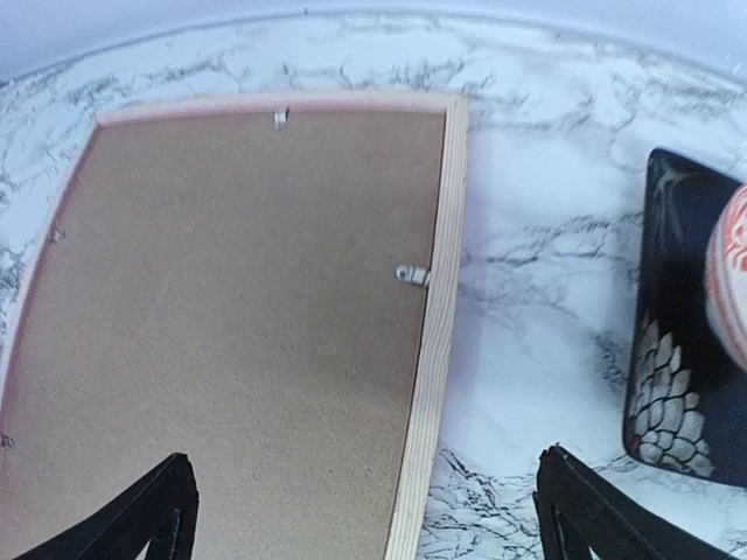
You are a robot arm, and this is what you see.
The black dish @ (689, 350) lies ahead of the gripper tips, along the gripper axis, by 8 centimetres.
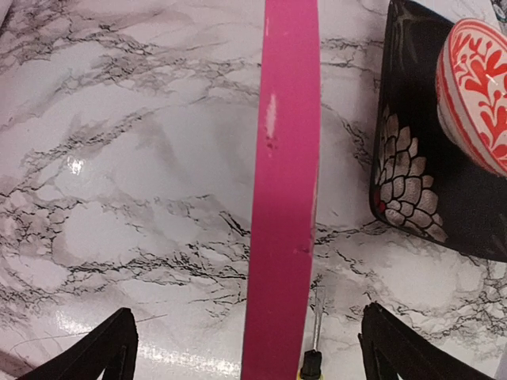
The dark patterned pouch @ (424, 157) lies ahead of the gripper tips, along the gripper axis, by 10 centimetres.
